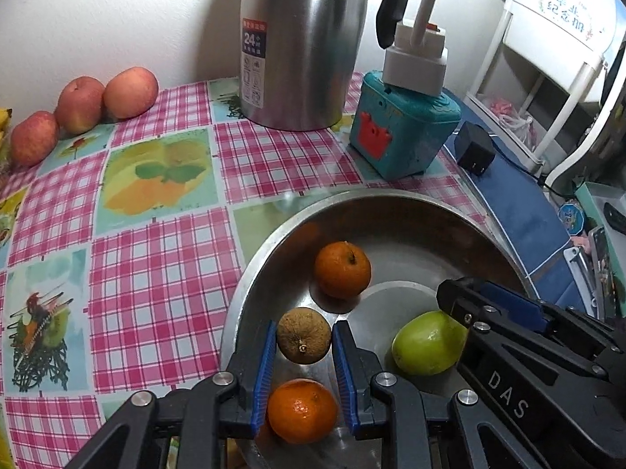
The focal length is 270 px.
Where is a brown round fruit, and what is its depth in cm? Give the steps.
Location: (304, 336)
Endpoints: (303, 306), (303, 364)
Size in pixels = 364 - 306 = 58 px
Physical size ≈ 2.6 cm
Distance = focal length × physical size / size in pixels = 270 × 2.6 / 58 = 12.1 cm
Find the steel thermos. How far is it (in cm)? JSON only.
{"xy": [301, 32], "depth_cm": 18.2}
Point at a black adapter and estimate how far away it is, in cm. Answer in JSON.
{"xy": [476, 150], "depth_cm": 25.7}
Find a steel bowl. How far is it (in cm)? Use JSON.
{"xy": [252, 280], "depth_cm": 14.8}
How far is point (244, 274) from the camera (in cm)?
15.0
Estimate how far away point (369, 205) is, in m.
0.192
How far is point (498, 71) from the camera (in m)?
0.414
